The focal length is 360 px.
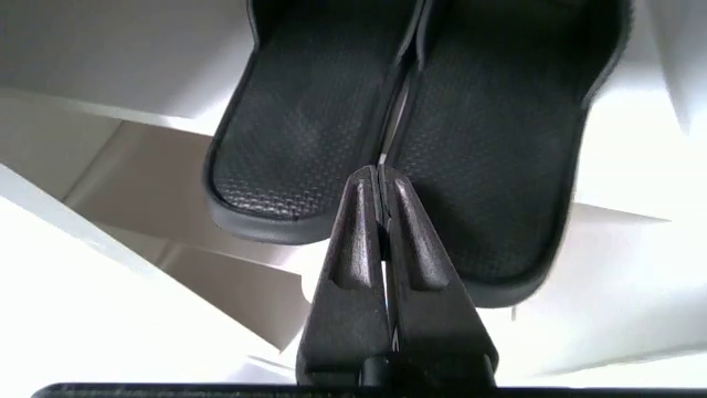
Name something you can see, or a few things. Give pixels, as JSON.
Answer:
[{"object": "black slippers", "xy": [443, 122]}]

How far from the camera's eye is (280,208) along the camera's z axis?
18.8 centimetres
